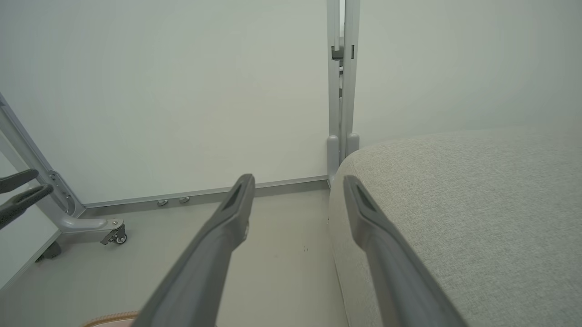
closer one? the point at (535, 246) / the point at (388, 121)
point at (535, 246)

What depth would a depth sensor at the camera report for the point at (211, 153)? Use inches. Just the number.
27.8

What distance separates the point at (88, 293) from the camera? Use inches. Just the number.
22.1

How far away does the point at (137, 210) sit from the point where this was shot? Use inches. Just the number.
32.4

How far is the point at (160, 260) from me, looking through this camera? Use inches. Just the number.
24.8

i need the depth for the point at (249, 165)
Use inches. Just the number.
29.0

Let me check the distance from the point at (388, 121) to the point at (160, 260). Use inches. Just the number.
31.3

